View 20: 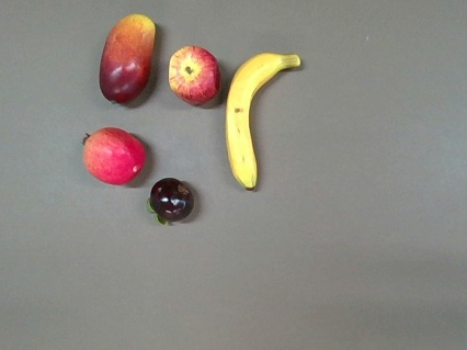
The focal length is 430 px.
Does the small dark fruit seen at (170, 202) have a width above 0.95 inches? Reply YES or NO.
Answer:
YES.
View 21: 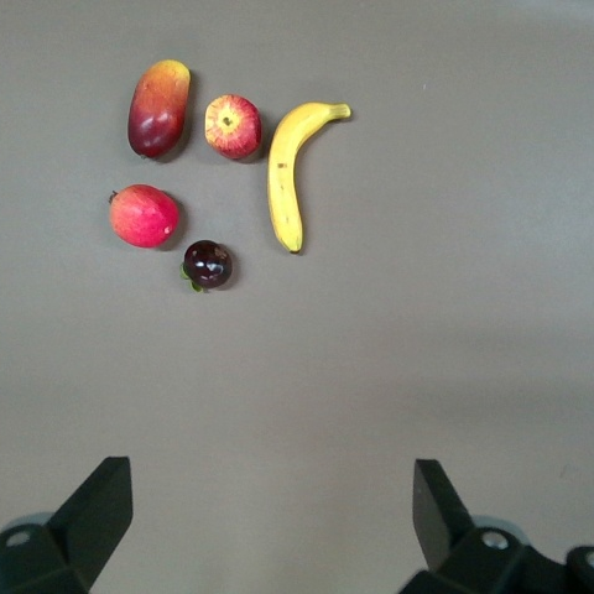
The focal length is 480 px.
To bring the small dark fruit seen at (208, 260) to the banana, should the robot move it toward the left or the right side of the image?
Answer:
right
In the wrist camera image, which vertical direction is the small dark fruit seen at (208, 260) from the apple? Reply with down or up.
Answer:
down
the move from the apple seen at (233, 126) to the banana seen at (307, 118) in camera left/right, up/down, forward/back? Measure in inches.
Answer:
right by 3.4; up by 0.7; forward by 0.8
